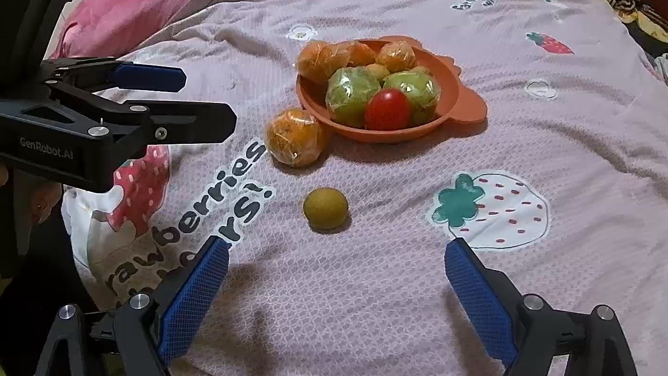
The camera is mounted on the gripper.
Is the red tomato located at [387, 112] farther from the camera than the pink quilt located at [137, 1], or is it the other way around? pink quilt
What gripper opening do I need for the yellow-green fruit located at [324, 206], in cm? 2.7
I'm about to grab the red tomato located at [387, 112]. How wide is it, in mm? 30
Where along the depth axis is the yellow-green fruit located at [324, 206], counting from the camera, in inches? 6.6
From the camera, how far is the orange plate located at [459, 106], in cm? 19.5
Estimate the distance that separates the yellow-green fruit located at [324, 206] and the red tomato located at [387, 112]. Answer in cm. 7.1
